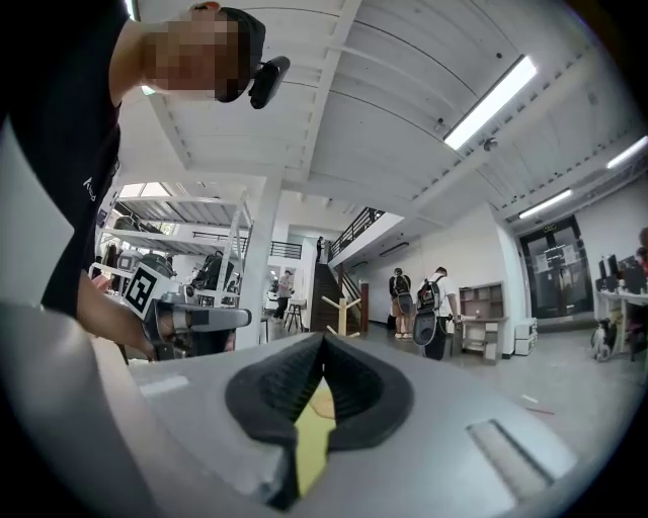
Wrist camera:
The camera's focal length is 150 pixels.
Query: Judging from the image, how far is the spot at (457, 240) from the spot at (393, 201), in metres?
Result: approx 1.853 m
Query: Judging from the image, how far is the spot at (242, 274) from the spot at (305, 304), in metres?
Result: approx 2.415 m
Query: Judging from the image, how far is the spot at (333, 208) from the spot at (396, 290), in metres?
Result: approx 5.502 m
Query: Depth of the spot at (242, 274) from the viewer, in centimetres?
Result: It's about 170.9 cm away.
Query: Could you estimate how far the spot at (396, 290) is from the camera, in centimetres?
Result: I'd estimate 335.5 cm.
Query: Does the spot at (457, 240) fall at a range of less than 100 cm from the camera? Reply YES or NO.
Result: NO
